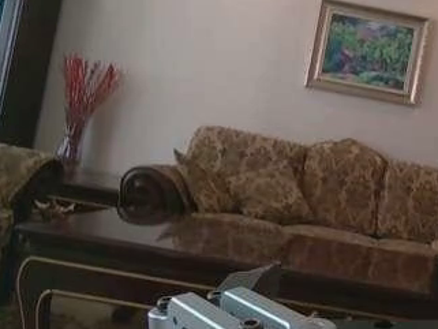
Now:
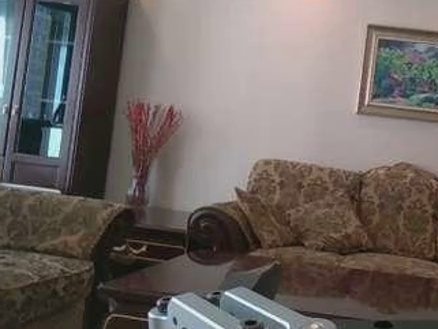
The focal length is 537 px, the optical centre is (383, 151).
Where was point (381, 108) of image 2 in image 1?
[330, 83]
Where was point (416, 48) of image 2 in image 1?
[370, 26]
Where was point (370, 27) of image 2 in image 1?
[325, 1]
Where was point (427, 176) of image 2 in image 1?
[372, 154]
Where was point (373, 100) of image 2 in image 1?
[322, 74]
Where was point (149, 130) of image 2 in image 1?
[86, 88]
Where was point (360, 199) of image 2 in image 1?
[304, 172]
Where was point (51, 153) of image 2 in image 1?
out of view
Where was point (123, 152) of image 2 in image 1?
[56, 109]
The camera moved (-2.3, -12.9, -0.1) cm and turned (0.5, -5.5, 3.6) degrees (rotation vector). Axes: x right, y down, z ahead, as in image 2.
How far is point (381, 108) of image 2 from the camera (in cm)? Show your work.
Match in image 1: (330, 83)
Lens distortion: small
Without the rotation = (330, 83) rotated by (-0.5, 5.5, -3.6) degrees = (378, 90)
Parallax in y = 90 - 108 = -18 px
Pixels from centre = 90 - 151 = -61 px
Depth = (focal length * move down - pixels from centre * move ahead) / parallax = (537 * (-12.9) - (-61) * (-0.1)) / (-18) = (-6927.3 - 6.1) / (-18) = -6933.4 / (-18) = 385.2 cm
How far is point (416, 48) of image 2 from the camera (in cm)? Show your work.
Match in image 1: (370, 26)
Lens distortion: small
Without the rotation = (370, 26) rotated by (-0.5, 5.5, -3.6) degrees = (414, 30)
Parallax in y = 30 - 48 = -18 px
Pixels from centre = 30 - 151 = -121 px
Depth = (focal length * move down - pixels from centre * move ahead) / parallax = (537 * (-12.9) - (-121) * (-0.1)) / (-18) = (-6927.3 - 12.1) / (-18) = -6939.4 / (-18) = 385.5 cm
